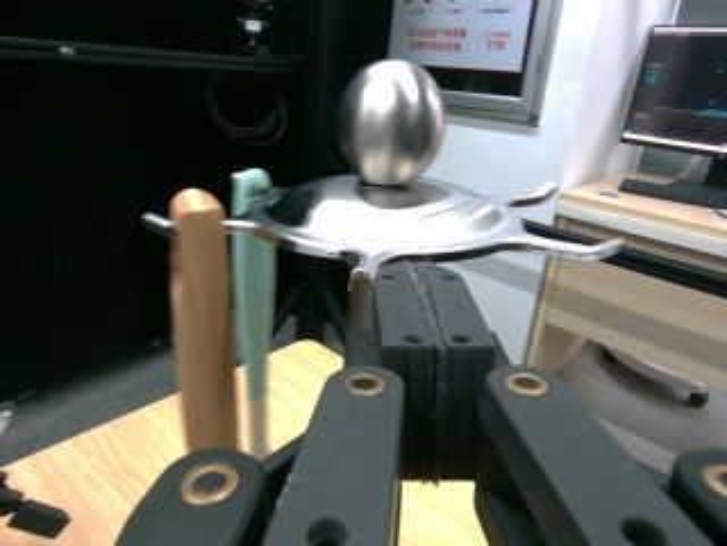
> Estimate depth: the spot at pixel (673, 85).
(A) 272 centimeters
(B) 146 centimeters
(B)
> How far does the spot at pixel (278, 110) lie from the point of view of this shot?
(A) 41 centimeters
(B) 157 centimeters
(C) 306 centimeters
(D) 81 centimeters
(B)
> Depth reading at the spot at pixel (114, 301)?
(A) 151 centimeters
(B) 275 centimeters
(A)
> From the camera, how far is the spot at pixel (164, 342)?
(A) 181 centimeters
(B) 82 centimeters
(A)
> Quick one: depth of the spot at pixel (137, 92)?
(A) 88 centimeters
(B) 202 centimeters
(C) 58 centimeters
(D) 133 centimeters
(D)
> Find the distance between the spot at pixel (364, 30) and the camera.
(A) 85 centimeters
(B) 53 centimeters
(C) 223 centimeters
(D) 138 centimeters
(D)
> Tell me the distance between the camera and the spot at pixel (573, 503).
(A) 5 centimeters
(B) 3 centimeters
(A)
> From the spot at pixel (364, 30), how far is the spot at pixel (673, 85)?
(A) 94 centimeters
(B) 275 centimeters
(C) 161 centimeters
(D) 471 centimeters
(A)
